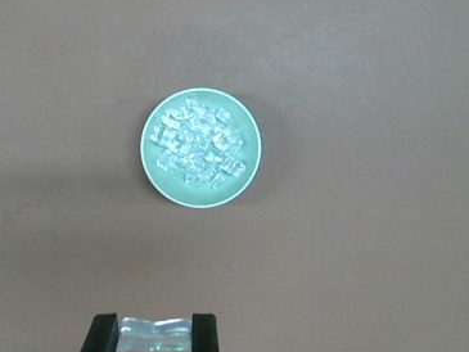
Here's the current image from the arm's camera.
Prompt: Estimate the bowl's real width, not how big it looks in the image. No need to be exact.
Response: To fit around the bowl, the fingers should spread 14 cm.

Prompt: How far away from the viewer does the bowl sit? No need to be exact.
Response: The bowl appears at a camera distance of 58 cm.

